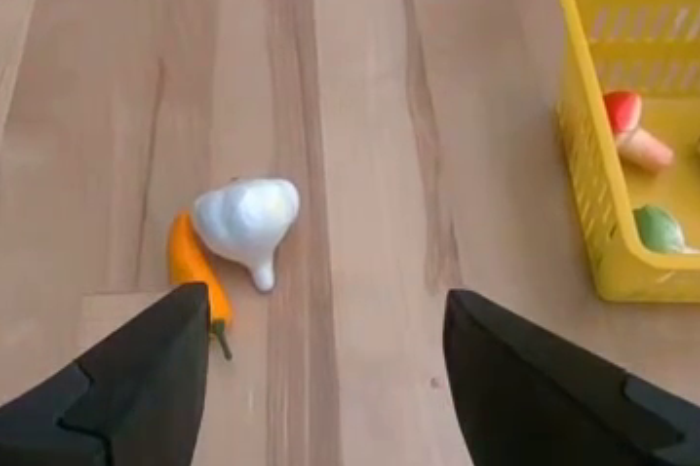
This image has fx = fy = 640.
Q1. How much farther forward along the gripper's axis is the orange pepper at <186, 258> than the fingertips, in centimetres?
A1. 11.1 cm

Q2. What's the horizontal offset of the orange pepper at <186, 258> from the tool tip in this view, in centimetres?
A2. 4.2 cm left

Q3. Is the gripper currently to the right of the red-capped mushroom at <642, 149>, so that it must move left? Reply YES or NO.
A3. NO

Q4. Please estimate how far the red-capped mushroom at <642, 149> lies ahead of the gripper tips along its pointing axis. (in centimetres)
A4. 12.8 cm

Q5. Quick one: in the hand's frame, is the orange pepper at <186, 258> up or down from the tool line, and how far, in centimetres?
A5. 4.3 cm down

